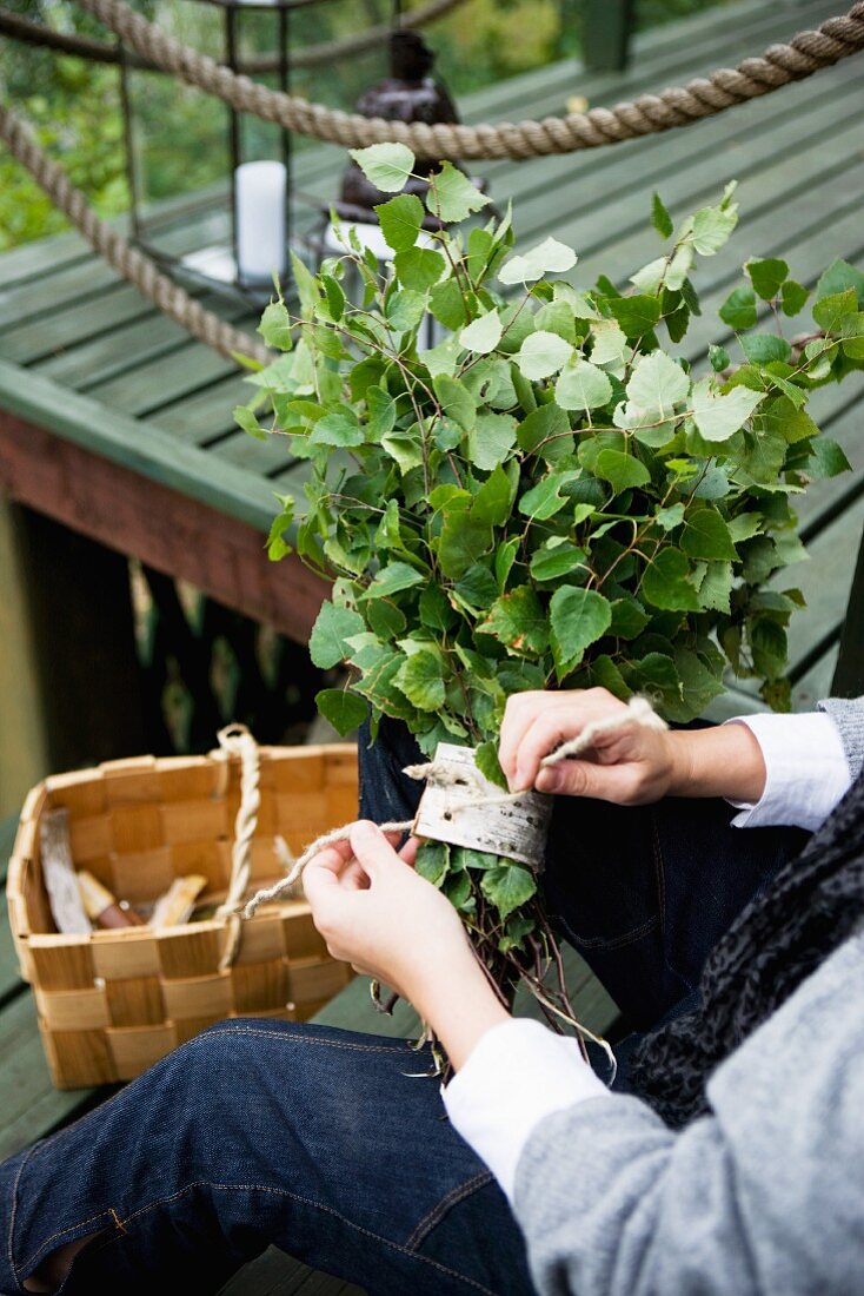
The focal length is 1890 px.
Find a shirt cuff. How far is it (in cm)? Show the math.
Position in the image: (516, 1091)
Endpoints: (471, 1145), (562, 1036)
Size in pixels = sqrt((562 - 471)**2 + (1145 - 1036)**2) = 142 px
Real size ~ 8.7 cm
Depth = focal length * real size / size in pixels = 1890 * 8.7 / 142 = 115.8 cm
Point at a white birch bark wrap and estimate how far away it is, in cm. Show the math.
Position in the image: (479, 819)
Endpoints: (426, 781), (544, 845)
Size in pixels = sqrt((544 - 426)**2 + (845 - 781)**2) = 134 px
Real size ~ 9.3 cm
Depth = focal length * real size / size in pixels = 1890 * 9.3 / 134 = 131.2 cm
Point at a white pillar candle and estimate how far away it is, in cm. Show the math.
Position in the image: (260, 220)
Endpoints: (259, 282), (260, 163)
Size in pixels = sqrt((260 - 259)**2 + (282 - 163)**2) = 119 px
Real size ~ 15.2 cm
Depth = focal length * real size / size in pixels = 1890 * 15.2 / 119 = 241.4 cm
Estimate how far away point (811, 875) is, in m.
1.171
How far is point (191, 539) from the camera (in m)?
2.310
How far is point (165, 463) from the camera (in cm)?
219.9
